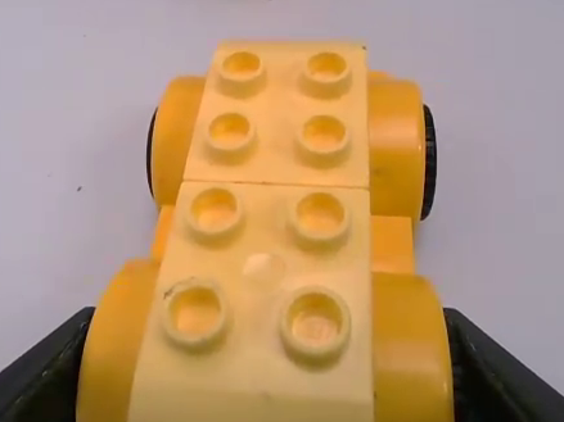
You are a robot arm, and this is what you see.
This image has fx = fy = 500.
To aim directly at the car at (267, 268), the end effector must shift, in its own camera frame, up.
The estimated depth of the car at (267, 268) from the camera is 0.074 m.
